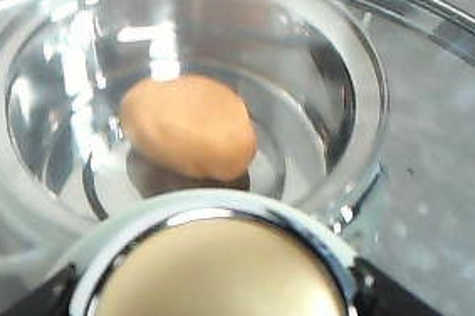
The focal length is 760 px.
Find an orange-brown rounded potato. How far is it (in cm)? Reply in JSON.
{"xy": [190, 123], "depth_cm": 45.5}
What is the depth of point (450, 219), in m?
0.537
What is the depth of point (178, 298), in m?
0.105
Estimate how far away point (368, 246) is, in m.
0.513
